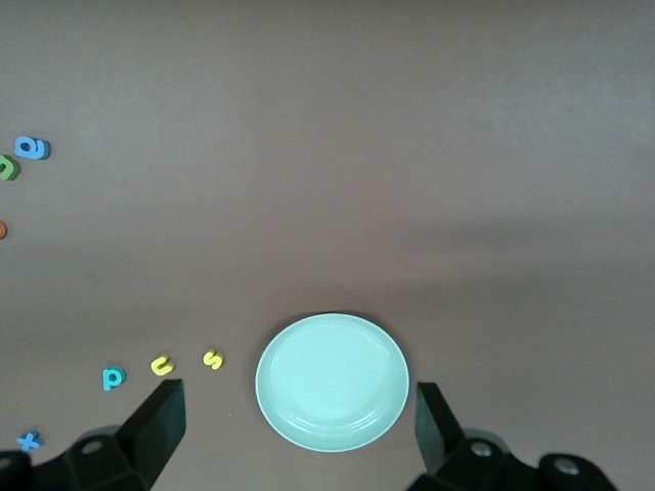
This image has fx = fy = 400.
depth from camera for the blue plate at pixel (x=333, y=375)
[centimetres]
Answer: Somewhere near 52.7 cm.
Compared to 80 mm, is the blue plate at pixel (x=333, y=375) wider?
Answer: Yes.
